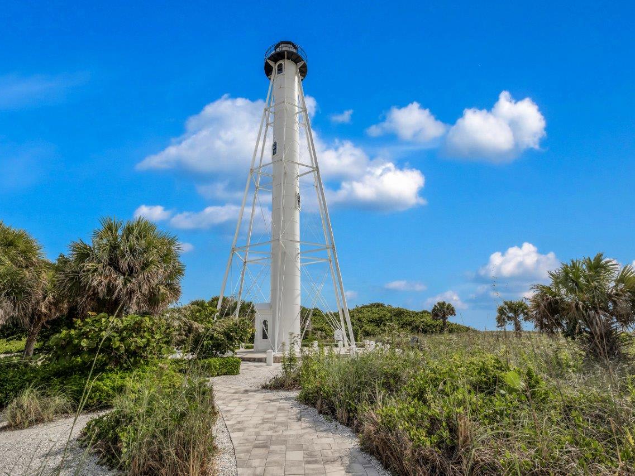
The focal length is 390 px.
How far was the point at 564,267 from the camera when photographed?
10.2m

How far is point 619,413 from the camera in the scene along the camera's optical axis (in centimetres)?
427

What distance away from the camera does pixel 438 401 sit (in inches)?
208

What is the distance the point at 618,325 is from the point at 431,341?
4208mm

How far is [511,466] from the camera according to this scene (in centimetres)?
383

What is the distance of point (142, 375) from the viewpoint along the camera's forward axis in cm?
871

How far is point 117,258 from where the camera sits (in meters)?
13.4

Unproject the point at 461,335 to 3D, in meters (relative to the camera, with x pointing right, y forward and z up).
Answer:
(3.46, 9.56, -2.35)

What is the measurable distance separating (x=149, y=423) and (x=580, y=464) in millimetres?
4732

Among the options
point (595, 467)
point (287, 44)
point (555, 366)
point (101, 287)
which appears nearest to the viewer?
point (595, 467)

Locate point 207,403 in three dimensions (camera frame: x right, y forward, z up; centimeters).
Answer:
(-166, 588, -249)

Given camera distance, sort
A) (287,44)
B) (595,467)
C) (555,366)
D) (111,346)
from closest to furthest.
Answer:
(595,467) < (555,366) < (111,346) < (287,44)

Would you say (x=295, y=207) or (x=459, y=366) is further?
(x=295, y=207)

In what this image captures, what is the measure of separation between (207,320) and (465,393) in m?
11.3

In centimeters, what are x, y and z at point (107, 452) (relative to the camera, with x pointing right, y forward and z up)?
(-288, 533, -294)

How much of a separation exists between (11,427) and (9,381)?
9.03 ft

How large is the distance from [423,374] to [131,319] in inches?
254

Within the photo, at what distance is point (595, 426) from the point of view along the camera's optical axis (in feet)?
14.4

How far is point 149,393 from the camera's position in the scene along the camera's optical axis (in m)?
5.51

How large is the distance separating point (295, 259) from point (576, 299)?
559 inches

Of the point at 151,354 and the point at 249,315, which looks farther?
the point at 249,315

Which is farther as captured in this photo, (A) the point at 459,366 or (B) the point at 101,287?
(B) the point at 101,287

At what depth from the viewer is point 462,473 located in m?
4.18
